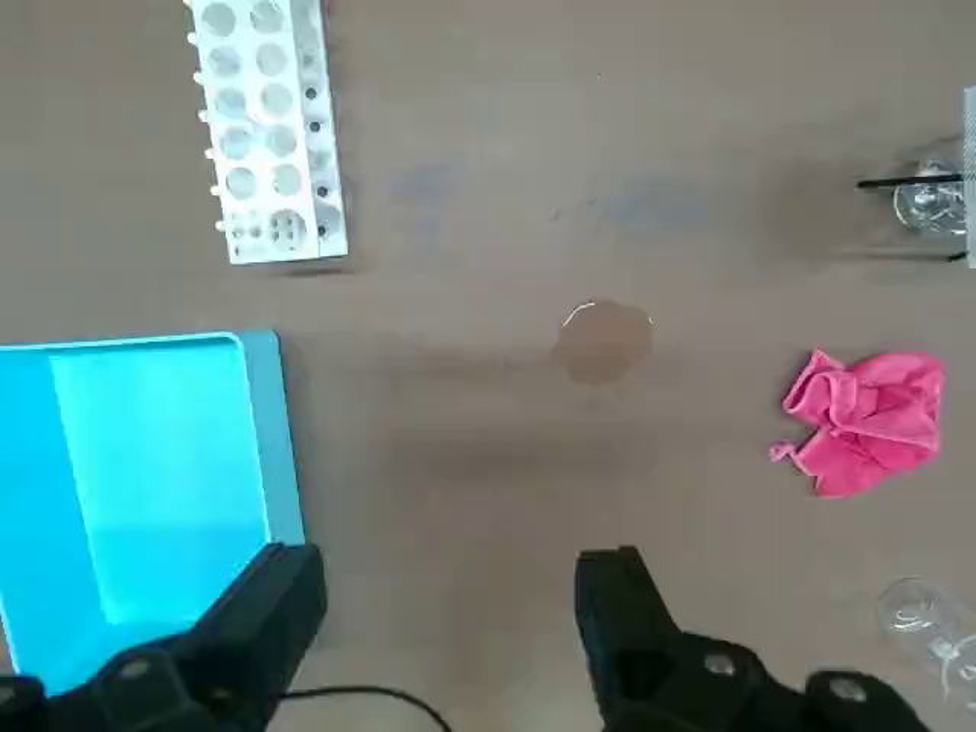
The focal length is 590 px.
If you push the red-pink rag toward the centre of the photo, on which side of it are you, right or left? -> right
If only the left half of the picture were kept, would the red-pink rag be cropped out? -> yes
